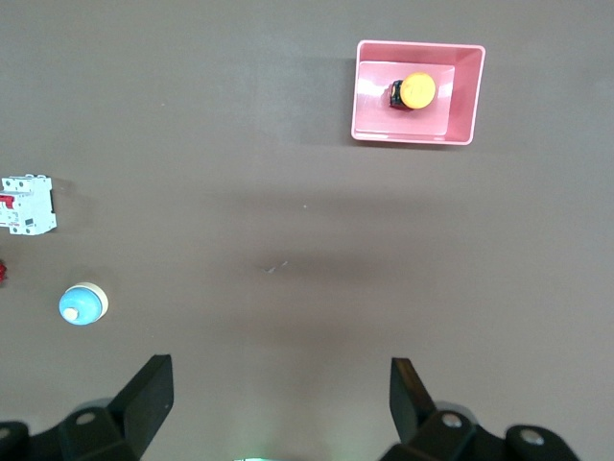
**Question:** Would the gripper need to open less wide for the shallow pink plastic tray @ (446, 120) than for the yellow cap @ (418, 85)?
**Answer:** No

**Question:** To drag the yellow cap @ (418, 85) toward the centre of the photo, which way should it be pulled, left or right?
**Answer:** Left

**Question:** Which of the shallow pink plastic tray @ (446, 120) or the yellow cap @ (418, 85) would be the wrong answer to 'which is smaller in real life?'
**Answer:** The shallow pink plastic tray

